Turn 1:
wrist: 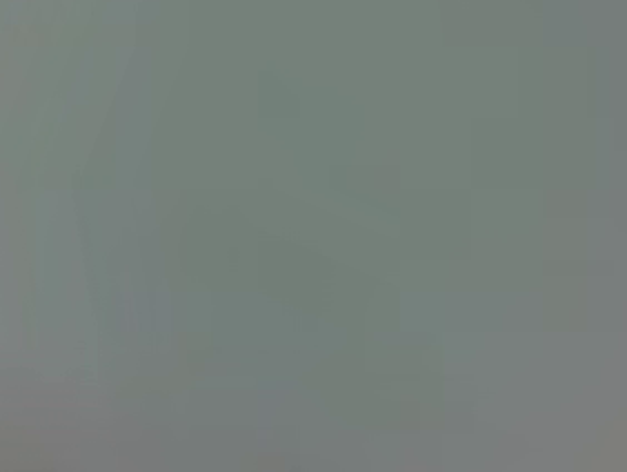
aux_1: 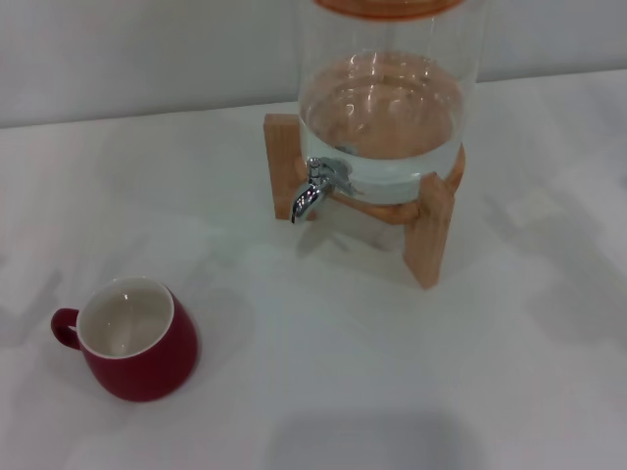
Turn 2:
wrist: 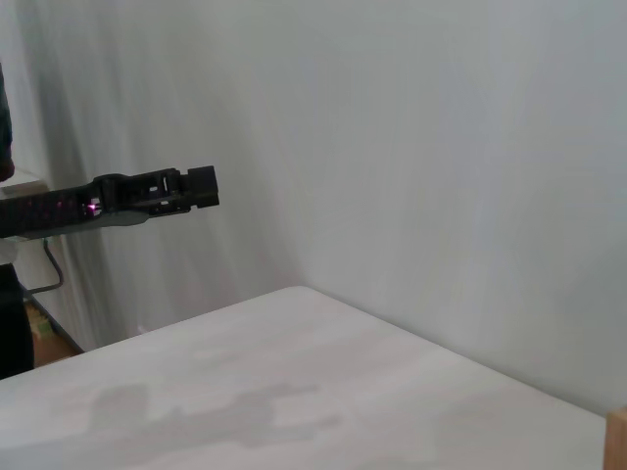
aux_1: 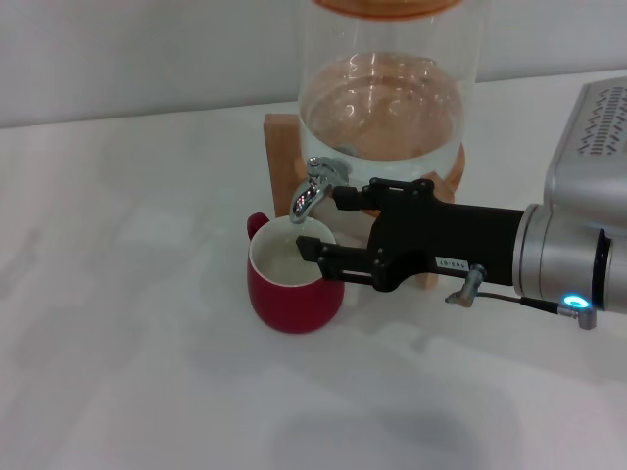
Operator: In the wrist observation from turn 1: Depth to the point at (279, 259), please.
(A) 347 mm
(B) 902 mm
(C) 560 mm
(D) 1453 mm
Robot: A
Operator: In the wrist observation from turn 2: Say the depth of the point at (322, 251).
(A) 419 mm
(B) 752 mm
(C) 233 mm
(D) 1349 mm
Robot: B
